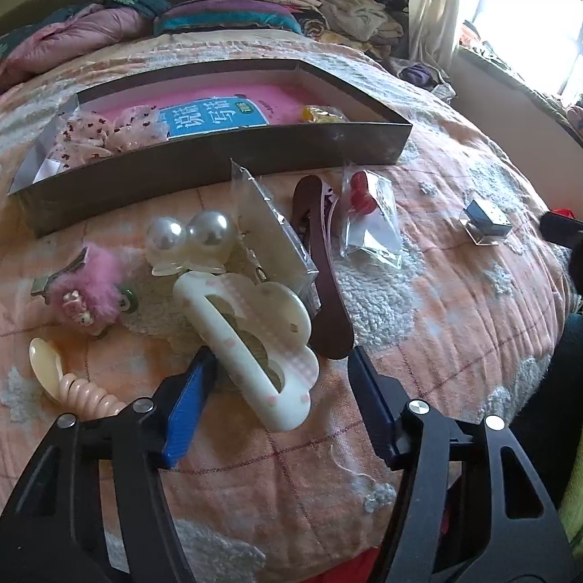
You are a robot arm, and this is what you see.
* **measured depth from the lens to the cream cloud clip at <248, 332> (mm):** 103
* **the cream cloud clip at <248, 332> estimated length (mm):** 62
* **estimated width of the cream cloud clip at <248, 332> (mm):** 37
